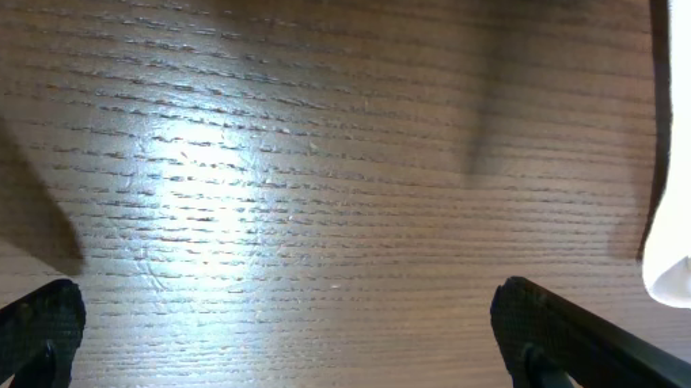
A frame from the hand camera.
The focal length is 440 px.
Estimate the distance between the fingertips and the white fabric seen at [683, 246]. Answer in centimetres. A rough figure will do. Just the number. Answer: 15
